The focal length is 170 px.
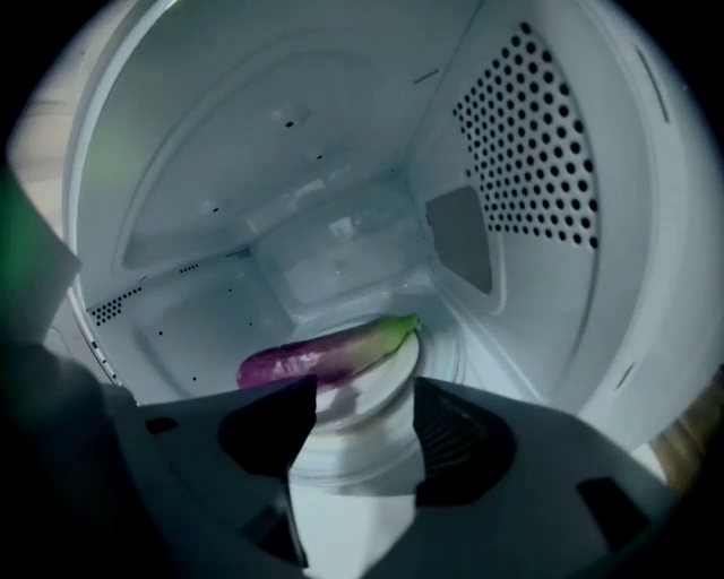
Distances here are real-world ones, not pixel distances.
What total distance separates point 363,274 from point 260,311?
17.4 cm

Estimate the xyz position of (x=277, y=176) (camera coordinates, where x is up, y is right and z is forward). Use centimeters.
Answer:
(10.9, -8.2, 13.8)

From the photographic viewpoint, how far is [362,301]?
26.7cm

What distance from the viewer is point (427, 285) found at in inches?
9.43

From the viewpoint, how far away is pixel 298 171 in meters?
0.14

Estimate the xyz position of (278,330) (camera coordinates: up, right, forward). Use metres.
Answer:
(-0.068, -0.138, 0.260)

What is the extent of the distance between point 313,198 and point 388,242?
0.12 metres

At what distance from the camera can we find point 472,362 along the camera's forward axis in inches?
4.37

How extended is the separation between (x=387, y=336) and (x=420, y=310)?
0.08m

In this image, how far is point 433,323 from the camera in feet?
0.54

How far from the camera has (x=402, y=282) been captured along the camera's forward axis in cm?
26.3

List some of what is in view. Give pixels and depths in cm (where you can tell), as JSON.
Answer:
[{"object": "purple eggplant", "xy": [322, 355], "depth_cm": 12.2}, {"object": "perforated wall", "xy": [531, 147]}, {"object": "round white plate", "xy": [389, 374]}]

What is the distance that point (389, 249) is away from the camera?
25.2cm

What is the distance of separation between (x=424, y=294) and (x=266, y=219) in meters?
0.24

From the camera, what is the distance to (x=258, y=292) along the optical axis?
252 mm

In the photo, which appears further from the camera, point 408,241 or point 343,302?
point 343,302

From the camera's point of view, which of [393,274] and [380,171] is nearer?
[380,171]

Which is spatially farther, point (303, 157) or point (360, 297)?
point (360, 297)
